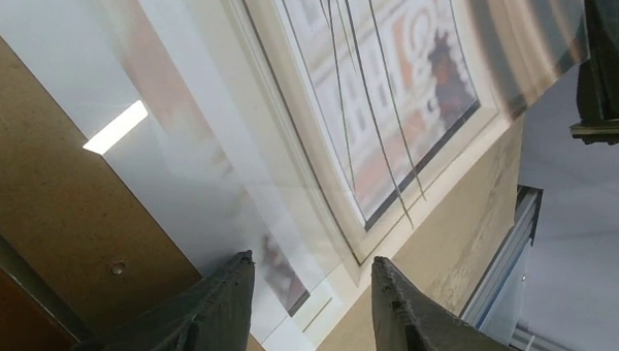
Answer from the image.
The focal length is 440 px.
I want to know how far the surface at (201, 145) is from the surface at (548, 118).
43.3 cm.
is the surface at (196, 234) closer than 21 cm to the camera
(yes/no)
Yes.
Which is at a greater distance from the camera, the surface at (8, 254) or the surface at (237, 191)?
The surface at (237, 191).
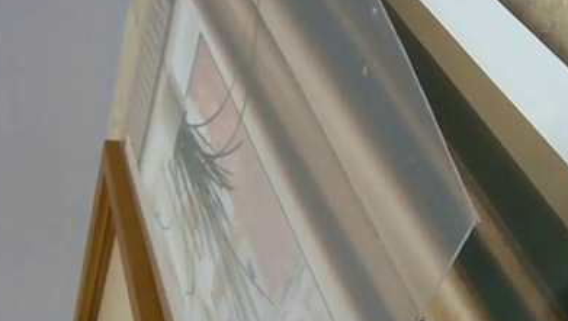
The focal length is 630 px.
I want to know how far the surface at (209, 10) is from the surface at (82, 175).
39.2 cm.
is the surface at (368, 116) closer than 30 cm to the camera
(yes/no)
Yes.
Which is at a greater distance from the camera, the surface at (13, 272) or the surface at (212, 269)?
The surface at (13, 272).
